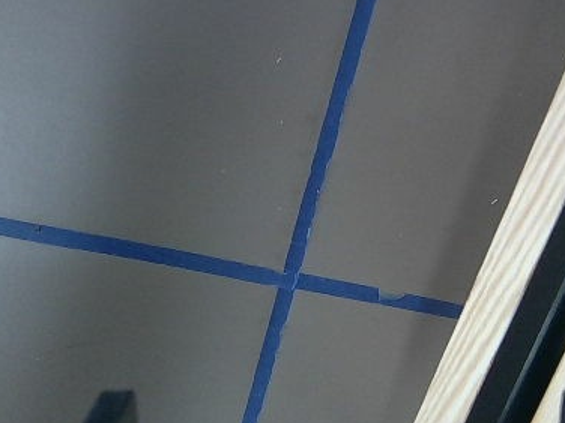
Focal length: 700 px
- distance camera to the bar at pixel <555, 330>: 13 centimeters
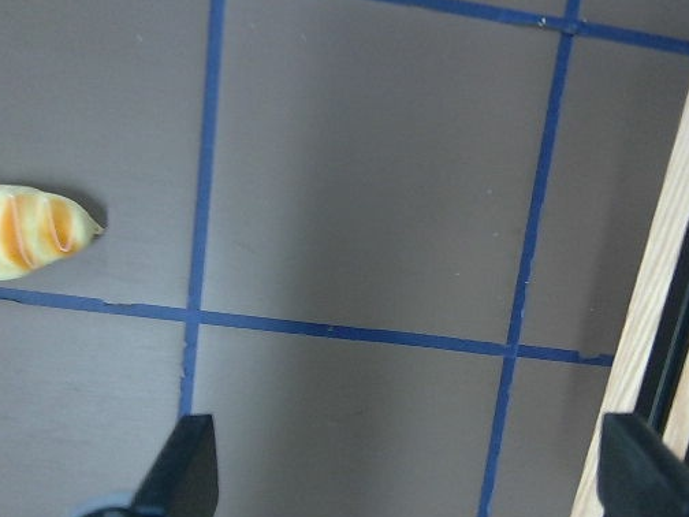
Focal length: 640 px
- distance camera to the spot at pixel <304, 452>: 49 centimeters
